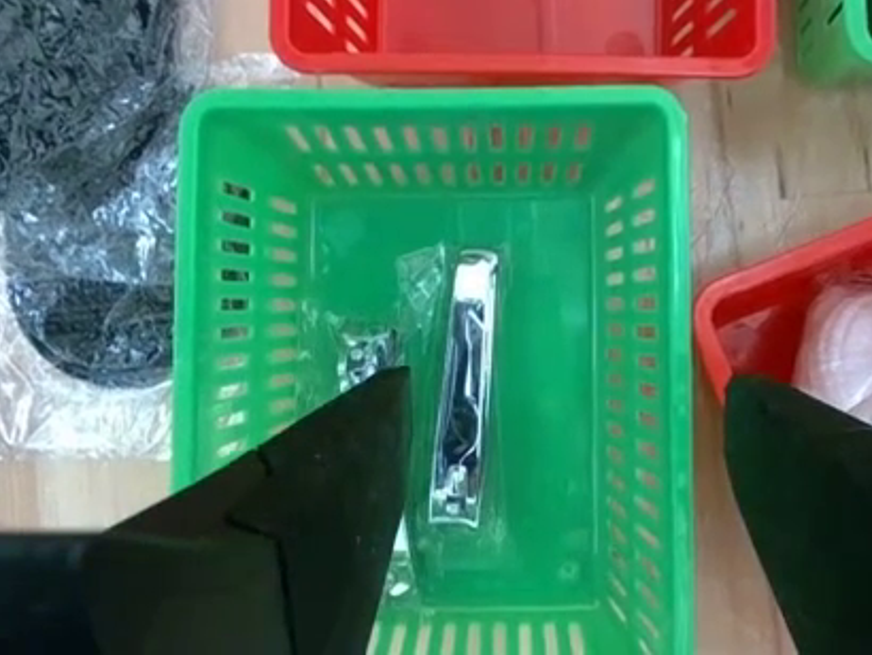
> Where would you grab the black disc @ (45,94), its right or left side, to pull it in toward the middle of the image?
right
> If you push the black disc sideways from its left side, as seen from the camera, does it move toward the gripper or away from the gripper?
toward the gripper
